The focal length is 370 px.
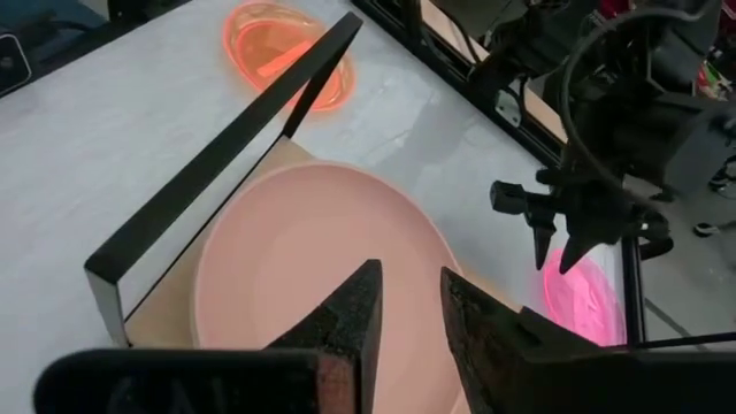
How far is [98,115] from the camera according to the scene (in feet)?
0.99

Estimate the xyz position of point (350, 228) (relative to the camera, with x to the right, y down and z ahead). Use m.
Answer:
(-0.013, 0.013, 0.281)

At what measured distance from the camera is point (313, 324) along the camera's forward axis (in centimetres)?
6.8

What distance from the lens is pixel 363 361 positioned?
2.63 inches

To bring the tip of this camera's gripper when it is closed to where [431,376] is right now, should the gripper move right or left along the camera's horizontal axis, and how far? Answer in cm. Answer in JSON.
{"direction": "right", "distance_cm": 3.3}

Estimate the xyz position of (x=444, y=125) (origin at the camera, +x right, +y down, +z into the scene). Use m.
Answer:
(0.108, -0.121, 0.531)

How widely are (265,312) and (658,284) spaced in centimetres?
294.9

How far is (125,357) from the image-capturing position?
0.04 metres

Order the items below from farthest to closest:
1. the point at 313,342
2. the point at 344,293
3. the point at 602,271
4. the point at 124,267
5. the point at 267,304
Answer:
the point at 602,271 → the point at 267,304 → the point at 124,267 → the point at 344,293 → the point at 313,342

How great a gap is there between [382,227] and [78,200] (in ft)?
0.73

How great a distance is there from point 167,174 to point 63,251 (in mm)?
90

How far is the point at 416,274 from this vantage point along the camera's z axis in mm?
289

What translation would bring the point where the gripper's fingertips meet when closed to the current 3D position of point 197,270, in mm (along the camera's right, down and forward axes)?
(-96, 12, 78)

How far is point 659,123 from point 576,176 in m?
0.08

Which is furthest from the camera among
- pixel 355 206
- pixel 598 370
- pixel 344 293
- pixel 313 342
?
pixel 355 206

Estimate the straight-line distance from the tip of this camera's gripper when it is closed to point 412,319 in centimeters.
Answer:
17.7

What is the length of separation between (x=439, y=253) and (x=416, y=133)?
0.24 metres

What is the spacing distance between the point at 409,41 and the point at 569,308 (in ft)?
1.45

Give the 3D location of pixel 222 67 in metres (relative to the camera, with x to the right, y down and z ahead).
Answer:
(-0.150, -0.149, 0.385)

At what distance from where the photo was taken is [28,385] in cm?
21.4

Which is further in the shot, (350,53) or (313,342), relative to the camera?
(350,53)

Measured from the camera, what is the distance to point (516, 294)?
451mm

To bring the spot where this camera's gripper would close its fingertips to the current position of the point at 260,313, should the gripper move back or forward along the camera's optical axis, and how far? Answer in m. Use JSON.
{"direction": "forward", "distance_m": 0.115}

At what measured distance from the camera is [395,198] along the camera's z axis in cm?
29.4

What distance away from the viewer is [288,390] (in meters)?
0.04

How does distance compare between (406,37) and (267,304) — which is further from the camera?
(406,37)

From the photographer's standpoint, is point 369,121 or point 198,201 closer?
point 198,201
